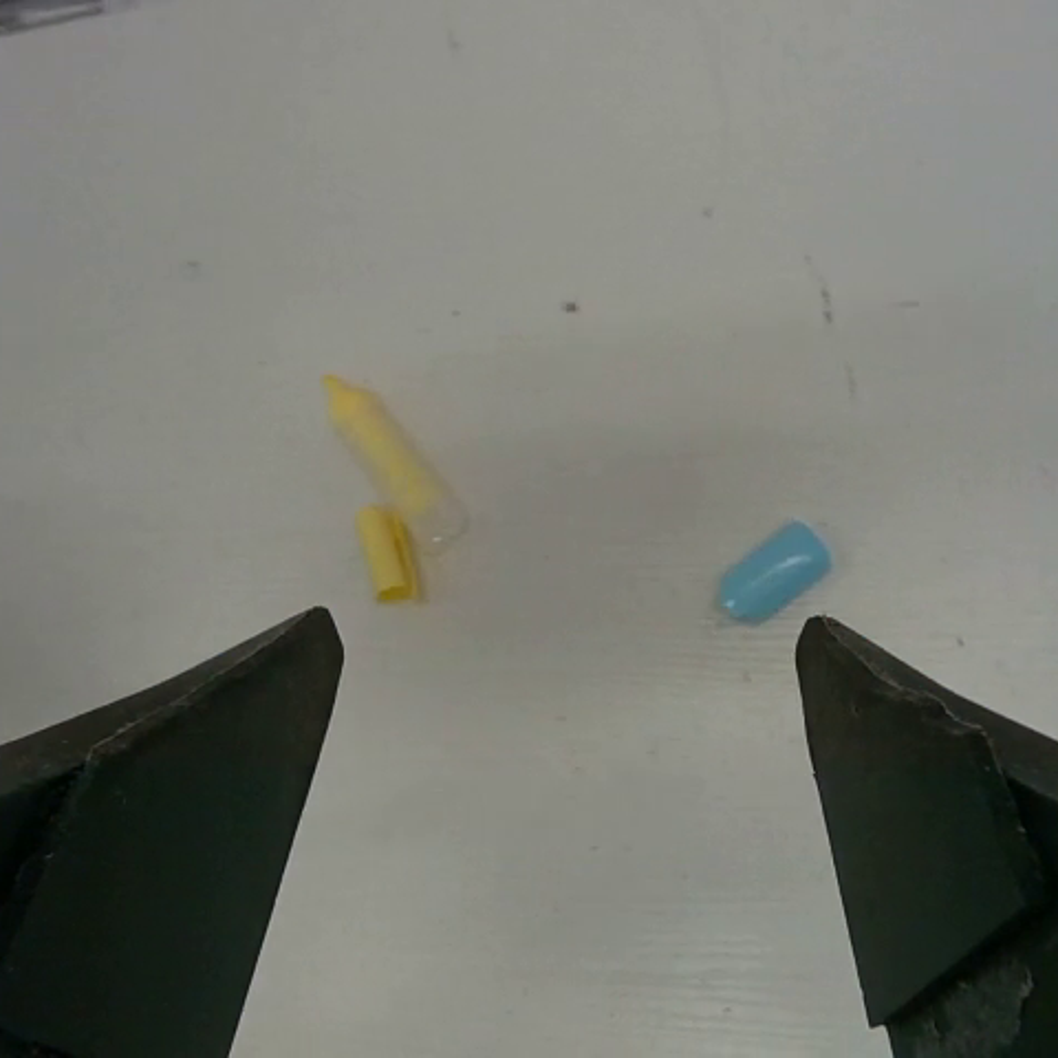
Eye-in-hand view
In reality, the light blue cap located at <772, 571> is 2.5cm wide.
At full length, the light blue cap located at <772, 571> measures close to 4.6cm.
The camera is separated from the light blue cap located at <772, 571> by 33.4cm.
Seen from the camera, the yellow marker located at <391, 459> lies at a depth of 38.2cm.
